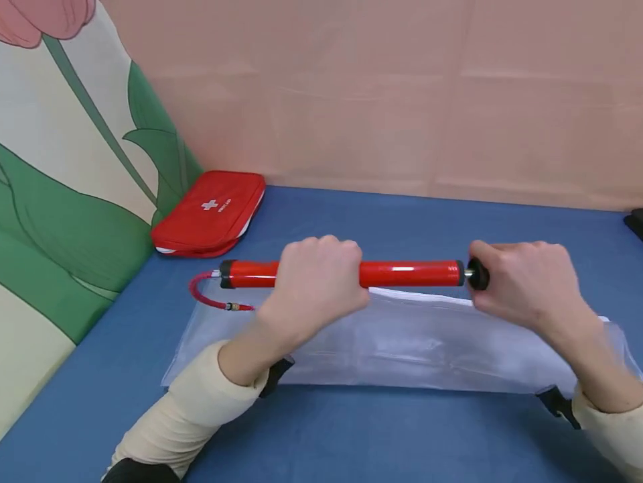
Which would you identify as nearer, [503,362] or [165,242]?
[503,362]

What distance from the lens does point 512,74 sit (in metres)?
0.461

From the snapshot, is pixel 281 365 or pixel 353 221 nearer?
pixel 281 365

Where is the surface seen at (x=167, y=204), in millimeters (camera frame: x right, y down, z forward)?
(-292, -79, 656)

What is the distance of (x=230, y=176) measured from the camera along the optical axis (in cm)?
72.2

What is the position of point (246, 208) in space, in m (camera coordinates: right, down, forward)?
(-0.141, -0.071, 0.637)

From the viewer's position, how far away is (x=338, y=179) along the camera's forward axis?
0.693 meters

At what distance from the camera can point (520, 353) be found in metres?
0.373

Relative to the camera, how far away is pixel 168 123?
0.636m

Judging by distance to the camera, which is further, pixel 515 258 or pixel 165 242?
pixel 165 242

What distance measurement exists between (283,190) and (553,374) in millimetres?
609

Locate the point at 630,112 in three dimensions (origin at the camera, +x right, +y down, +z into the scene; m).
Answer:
(0.510, -0.237, 0.465)

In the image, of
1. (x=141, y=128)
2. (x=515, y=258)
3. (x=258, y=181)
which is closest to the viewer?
(x=515, y=258)

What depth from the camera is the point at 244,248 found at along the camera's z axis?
0.608 m

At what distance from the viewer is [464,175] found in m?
0.609

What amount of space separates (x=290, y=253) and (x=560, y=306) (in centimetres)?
24.6

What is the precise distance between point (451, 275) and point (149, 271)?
512 mm

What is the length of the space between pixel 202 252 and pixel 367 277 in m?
0.372

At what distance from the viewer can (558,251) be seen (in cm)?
27.4

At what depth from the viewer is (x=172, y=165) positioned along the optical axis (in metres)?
0.657

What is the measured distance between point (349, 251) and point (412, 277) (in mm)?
75

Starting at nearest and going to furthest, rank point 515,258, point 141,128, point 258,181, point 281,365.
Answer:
1. point 515,258
2. point 281,365
3. point 141,128
4. point 258,181

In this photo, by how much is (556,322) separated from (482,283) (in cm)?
7.1
